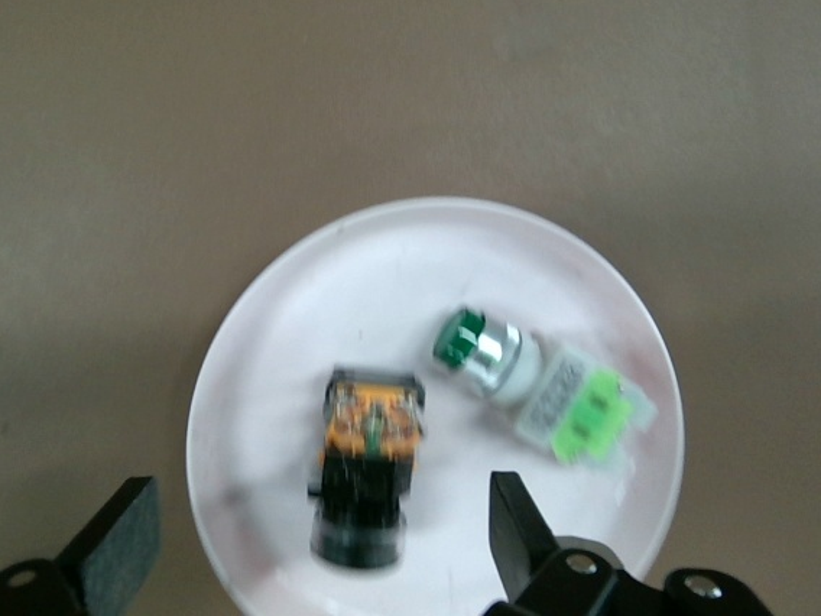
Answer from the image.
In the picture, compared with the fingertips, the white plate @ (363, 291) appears higher.
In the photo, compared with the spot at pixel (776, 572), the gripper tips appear higher.
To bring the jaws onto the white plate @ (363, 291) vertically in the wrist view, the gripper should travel 52 mm up.
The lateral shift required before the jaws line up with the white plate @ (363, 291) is 10 mm right.
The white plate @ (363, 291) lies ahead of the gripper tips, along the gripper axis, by 54 mm.
